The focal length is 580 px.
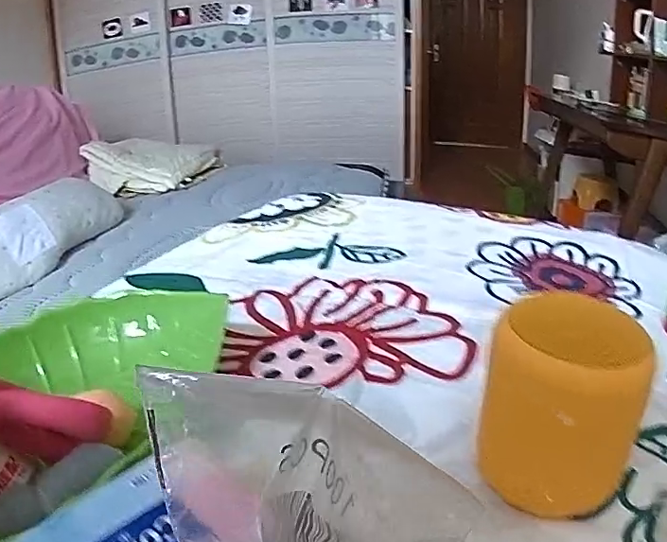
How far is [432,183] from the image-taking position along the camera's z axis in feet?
12.541

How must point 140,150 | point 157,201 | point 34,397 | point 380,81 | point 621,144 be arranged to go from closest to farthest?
point 34,397
point 621,144
point 157,201
point 140,150
point 380,81

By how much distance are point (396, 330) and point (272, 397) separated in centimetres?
26.8

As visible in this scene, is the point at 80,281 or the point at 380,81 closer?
the point at 80,281

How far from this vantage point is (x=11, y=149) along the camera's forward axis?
6.082 ft

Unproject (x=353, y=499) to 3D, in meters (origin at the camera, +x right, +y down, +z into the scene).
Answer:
(0.004, 0.043, 0.103)

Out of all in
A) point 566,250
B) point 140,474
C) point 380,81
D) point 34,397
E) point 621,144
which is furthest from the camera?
point 380,81

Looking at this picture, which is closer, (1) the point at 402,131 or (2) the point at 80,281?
(2) the point at 80,281

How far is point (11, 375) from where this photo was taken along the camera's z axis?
32.0 centimetres

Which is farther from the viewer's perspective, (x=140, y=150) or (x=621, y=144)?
(x=140, y=150)

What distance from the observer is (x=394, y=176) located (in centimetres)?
364.3

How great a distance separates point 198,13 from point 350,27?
94.1 centimetres

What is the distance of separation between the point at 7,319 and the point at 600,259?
49.08 inches

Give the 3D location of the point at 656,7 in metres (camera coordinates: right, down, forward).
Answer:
(1.142, -1.073, 1.774)

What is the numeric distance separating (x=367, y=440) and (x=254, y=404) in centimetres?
2.4

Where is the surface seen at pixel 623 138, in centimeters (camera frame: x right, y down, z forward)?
(83.8, -44.5, 156.0)

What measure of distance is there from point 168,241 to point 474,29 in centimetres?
439.3

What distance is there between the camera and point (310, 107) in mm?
3567

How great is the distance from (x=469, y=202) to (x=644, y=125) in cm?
173.0

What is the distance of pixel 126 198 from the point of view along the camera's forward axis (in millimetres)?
2169

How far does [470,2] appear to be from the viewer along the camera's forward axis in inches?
193.56

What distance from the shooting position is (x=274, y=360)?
0.356 metres

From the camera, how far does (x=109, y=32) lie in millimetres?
3477
